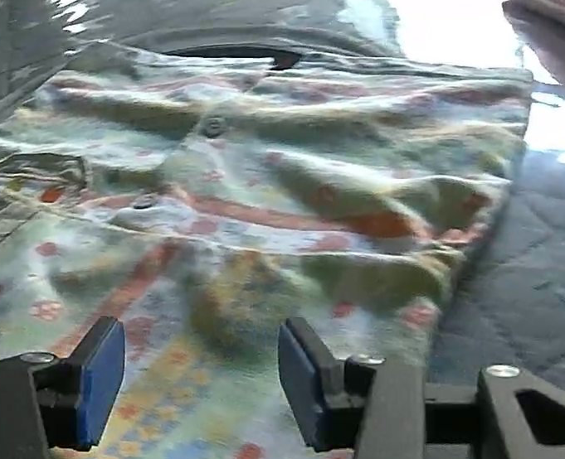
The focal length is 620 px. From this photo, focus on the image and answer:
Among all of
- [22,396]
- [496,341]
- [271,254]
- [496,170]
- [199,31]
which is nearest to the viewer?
[22,396]

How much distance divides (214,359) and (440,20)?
13.87 inches

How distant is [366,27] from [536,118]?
0.17 metres

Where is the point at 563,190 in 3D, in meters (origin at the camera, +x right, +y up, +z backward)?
(0.136, 0.016, -0.275)

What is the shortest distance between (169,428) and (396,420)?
4.81 inches

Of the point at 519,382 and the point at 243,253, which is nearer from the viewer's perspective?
the point at 519,382

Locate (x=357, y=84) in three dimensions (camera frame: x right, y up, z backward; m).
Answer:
(0.048, 0.089, -0.375)

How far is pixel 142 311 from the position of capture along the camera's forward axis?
229 millimetres

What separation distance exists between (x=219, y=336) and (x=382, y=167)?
0.13 meters

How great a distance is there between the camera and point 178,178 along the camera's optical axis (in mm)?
312

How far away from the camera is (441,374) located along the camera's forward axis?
20.7 centimetres

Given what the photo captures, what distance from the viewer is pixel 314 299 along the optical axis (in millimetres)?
225

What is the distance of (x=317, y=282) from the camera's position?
231 mm

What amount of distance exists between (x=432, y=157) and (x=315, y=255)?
9.9cm

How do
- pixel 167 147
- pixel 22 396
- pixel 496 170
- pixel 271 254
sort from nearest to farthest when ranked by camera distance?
1. pixel 22 396
2. pixel 271 254
3. pixel 496 170
4. pixel 167 147

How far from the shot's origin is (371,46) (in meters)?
0.42

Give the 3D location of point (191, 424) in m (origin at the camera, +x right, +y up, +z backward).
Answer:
(-0.028, -0.062, -0.187)

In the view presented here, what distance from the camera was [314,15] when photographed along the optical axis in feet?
1.60

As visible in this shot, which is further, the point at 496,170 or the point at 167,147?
the point at 167,147

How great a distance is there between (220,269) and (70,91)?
0.809 ft

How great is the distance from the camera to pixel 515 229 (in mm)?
259

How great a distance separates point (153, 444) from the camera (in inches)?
7.17
